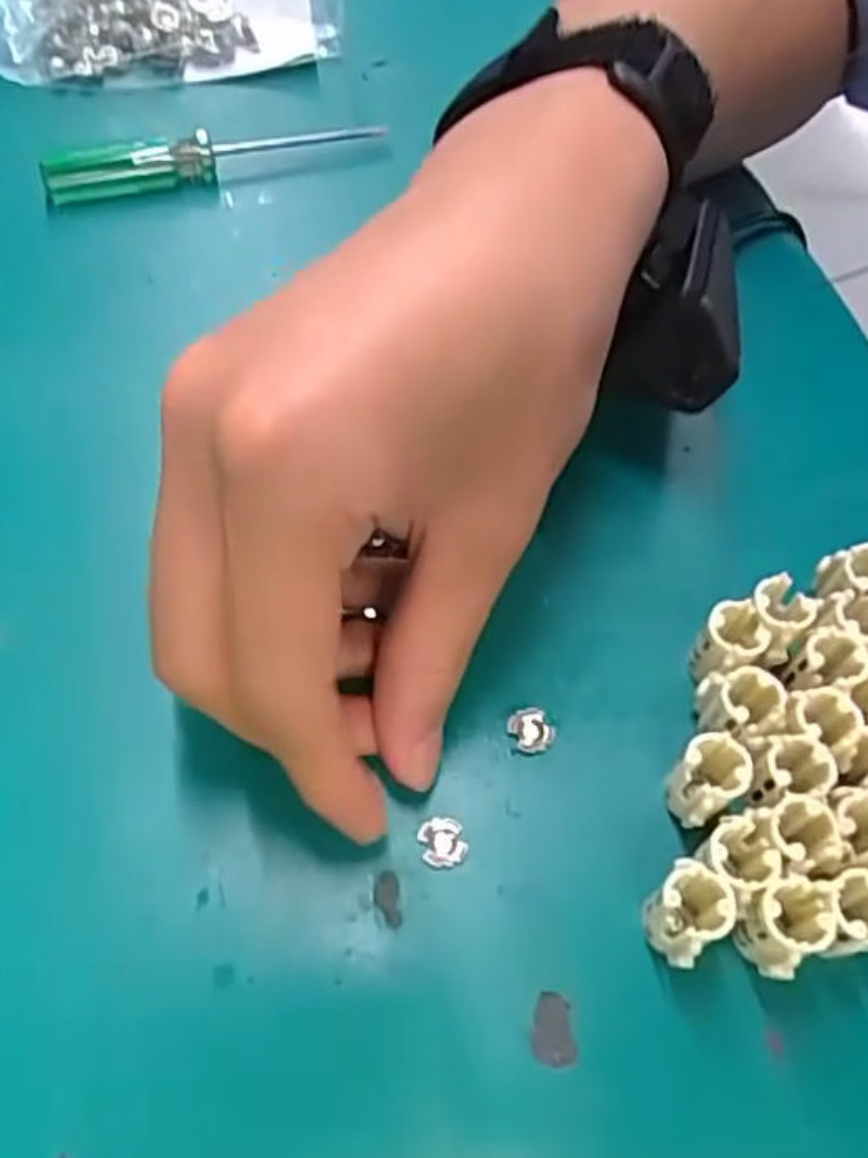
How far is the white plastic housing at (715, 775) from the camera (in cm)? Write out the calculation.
Edge pixels: (702, 732), (702, 827)
Real size parallel to the image plane ≈ 2.1 cm
Size in pixels = 827 − 732 = 95 px
Focal length ≈ 960 px
Depth = focal length × real size / size in pixels = 960 × 2.1 / 95 = 21.2 cm
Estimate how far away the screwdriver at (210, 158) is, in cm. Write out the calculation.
Edge pixels: (42, 182), (387, 132)
Real size parallel to the image plane ≈ 11.9 cm
Size in pixels = √((387 − 42)² + (182 − 132)²) = 349 px
Depth = focal length × real size / size in pixels = 960 × 11.9 / 349 = 32.7 cm
